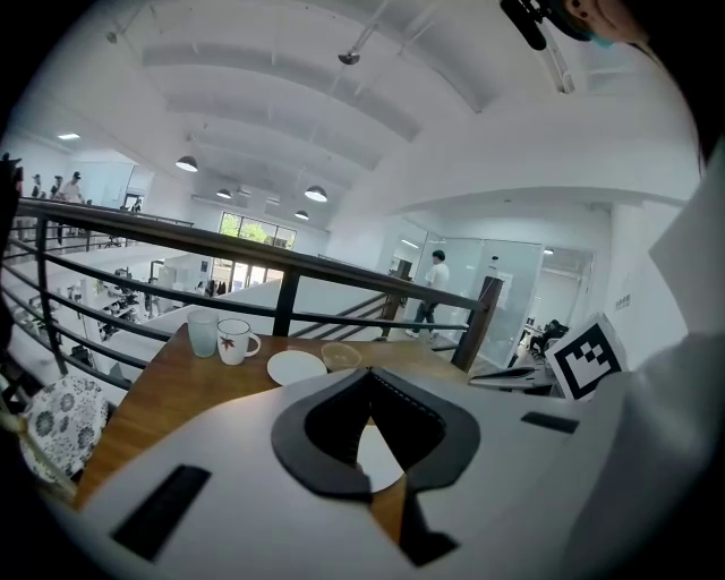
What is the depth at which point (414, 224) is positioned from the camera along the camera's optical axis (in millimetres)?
4231

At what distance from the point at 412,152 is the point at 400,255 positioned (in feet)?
7.699

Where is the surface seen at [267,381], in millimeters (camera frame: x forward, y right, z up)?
(334, -224, -212)

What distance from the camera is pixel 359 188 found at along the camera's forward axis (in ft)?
13.051

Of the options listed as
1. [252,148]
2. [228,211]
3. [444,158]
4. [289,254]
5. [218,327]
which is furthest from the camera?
[228,211]

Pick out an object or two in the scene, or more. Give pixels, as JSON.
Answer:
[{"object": "plate", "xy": [382, 459]}]

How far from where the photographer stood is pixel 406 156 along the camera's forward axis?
2679 millimetres

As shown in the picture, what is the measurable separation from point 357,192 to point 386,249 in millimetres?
1818

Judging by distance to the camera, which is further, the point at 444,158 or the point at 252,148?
the point at 252,148

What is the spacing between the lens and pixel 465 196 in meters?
1.748

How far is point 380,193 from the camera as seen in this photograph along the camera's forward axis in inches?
129.29

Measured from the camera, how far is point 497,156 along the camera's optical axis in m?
1.345

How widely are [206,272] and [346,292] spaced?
4194mm

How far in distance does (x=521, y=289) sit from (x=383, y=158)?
13.320ft

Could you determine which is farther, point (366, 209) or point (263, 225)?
point (263, 225)

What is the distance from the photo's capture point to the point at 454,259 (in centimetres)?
422.1

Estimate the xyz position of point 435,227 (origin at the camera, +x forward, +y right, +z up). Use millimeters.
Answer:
(4361, 1902, 1693)

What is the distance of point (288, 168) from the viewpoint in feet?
11.652
